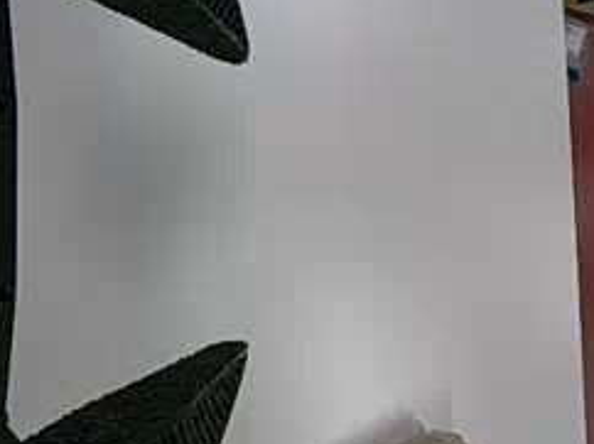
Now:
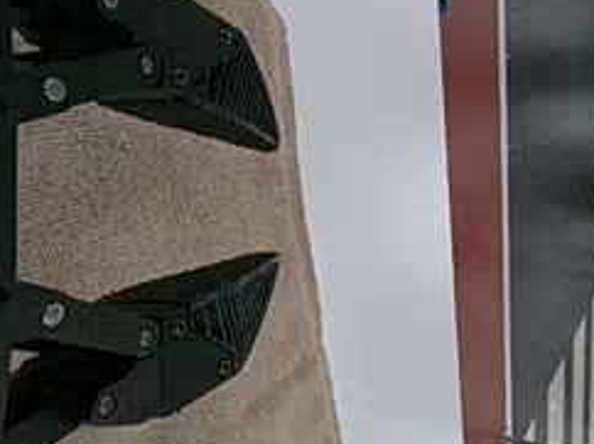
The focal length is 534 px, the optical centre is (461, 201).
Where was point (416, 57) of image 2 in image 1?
[550, 211]
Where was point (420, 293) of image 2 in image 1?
[551, 426]
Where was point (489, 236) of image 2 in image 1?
out of view
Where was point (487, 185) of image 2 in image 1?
out of view
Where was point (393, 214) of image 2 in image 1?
[527, 359]
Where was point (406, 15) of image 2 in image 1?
[541, 177]
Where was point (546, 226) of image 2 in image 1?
out of view
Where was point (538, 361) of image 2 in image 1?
out of view
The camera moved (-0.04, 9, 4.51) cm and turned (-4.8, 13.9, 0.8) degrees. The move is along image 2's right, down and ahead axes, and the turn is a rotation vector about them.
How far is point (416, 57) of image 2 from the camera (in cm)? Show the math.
In image 1: (550, 211)
Lens distortion: small
Without the rotation = (550, 211) rotated by (4.8, -13.9, -0.8) degrees = (419, 166)
Disparity in y = 166 − 57 = 109 px
Pixels from centre = 166 − 201 = -35 px
Depth = (focal length × move down − pixels from centre × move ahead) ÷ disparity = (534 × 9 − (-35) × 4.51) ÷ 109 = (4806 − (-157.85)) ÷ 109 = 4963.85 ÷ 109 = 45.5 cm
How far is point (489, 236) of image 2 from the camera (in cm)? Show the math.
In image 1: out of view, so can't triangulate
Depth ≈ 296.2 cm
